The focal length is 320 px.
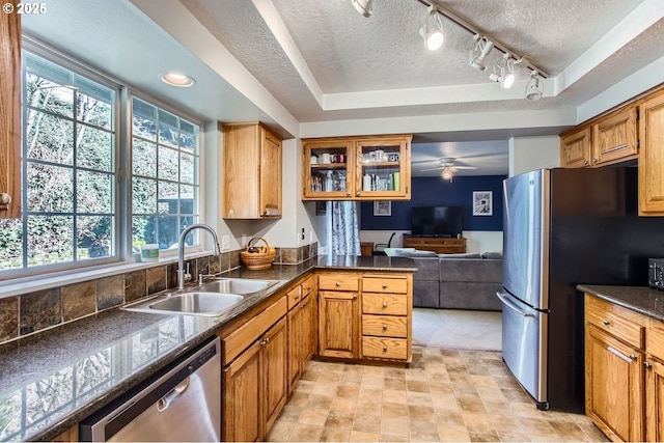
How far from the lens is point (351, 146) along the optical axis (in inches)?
122

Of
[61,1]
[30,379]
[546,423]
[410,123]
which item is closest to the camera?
[30,379]

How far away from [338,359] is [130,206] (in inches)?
81.5

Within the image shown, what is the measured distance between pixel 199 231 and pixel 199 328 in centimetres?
132

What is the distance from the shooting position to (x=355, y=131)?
3031 mm

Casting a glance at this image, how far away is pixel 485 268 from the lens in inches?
167

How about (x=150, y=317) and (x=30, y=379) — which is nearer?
(x=30, y=379)

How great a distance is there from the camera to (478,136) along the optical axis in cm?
306

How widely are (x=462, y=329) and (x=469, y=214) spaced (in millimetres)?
4567

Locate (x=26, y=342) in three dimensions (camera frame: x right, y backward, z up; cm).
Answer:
(-109, -114, -43)

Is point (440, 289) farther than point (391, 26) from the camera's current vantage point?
Yes

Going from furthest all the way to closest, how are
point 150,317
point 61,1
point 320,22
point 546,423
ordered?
1. point 546,423
2. point 320,22
3. point 150,317
4. point 61,1

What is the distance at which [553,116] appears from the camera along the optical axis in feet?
8.86

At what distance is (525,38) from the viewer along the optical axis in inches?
74.8

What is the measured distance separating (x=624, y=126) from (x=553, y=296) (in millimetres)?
1251

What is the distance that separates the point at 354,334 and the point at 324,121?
200 cm

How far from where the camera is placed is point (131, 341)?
44.9 inches

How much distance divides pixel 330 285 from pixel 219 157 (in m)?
1.43

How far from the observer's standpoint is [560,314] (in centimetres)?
213

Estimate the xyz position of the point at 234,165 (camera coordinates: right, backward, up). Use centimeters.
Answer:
(-78, -255, 45)

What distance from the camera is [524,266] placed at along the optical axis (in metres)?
2.31

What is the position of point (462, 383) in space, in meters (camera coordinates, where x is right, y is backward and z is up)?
(1.02, -2.50, -1.27)

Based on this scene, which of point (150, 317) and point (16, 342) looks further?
point (150, 317)
